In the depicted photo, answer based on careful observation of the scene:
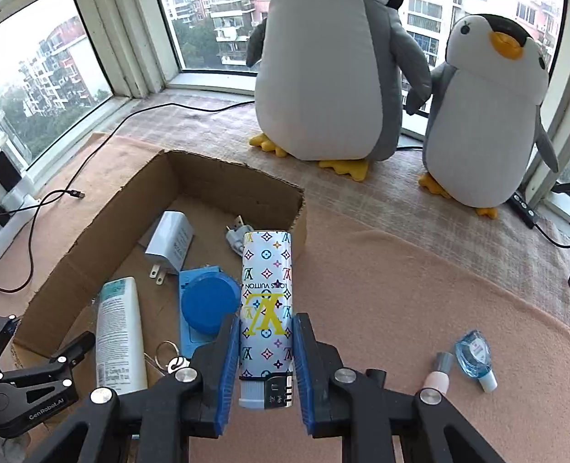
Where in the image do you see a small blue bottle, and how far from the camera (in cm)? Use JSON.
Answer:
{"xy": [474, 354], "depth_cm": 17.0}

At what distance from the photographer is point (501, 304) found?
0.205m

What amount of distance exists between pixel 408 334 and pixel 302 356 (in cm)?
15.4

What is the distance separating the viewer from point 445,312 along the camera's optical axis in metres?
0.210

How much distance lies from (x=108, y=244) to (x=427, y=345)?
11.96 inches

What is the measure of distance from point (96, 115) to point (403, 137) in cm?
57.2

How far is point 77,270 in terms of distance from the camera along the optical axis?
0.210 metres

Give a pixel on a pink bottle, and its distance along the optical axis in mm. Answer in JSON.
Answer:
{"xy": [437, 372], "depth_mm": 168}

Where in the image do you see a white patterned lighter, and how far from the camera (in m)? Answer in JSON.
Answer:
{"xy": [266, 297], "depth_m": 0.116}

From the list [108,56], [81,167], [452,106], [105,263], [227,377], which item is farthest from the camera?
[108,56]

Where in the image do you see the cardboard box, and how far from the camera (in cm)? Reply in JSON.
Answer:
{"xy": [112, 224], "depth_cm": 23.6}

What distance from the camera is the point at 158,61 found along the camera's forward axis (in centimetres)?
45.7

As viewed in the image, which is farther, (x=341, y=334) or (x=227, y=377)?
(x=341, y=334)

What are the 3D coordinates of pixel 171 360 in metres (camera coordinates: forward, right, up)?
(0.197, -0.091, -0.103)

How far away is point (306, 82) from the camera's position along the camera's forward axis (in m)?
0.250

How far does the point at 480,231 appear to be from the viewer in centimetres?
25.7

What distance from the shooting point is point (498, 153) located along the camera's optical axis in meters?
0.206

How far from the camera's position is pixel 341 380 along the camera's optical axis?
7.4cm

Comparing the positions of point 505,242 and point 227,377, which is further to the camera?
point 505,242

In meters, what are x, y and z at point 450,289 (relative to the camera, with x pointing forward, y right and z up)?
(0.221, 0.151, -0.050)

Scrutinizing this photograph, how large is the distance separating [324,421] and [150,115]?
0.541 m
